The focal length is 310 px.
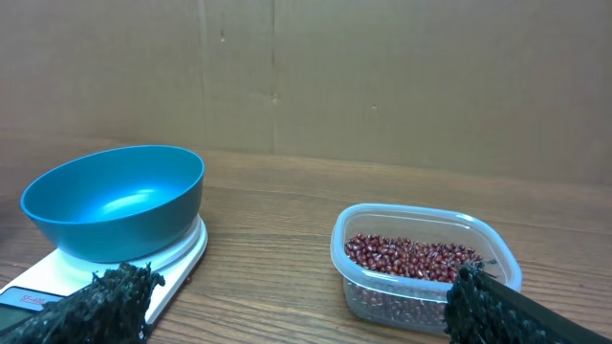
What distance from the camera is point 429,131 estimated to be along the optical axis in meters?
0.579

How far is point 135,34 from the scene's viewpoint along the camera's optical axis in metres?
0.604

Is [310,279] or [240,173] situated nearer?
[310,279]

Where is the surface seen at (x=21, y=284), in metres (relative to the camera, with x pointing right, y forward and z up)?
(-0.270, 0.296, -0.110)

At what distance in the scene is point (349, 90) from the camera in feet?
1.886

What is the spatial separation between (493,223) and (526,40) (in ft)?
0.991

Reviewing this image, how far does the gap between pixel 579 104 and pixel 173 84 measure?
29.19 inches

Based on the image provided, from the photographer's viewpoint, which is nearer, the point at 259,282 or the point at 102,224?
the point at 102,224

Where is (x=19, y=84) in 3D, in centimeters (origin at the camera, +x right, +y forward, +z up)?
(-64.1, 69.5, 19.3)

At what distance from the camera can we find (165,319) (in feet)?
0.948

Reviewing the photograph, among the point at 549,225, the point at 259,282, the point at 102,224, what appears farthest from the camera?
the point at 549,225

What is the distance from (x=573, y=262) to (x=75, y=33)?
3.011ft

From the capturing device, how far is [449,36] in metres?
0.511

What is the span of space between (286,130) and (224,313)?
39.9 centimetres

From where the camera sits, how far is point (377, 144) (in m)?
0.607

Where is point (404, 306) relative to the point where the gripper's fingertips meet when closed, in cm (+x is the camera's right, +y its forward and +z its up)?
(8.5, 16.5, -8.0)

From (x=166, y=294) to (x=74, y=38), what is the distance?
61.6cm

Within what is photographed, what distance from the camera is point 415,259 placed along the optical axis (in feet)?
0.993

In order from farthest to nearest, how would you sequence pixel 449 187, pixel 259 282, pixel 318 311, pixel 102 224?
1. pixel 449 187
2. pixel 259 282
3. pixel 318 311
4. pixel 102 224

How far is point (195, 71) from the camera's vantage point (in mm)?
611

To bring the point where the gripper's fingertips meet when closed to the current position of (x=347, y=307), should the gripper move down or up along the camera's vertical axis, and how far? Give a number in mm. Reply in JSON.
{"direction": "down", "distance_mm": 101}

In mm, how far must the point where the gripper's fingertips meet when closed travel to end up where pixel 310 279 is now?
259

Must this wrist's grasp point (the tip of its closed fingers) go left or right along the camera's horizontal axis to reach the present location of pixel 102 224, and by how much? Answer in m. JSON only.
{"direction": "left", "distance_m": 0.167}

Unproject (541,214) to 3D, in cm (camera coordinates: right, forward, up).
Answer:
(36.4, 46.9, -6.8)

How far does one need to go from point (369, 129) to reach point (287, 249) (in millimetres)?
315

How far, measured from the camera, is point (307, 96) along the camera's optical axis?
23.33 inches

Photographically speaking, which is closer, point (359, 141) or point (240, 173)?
point (240, 173)
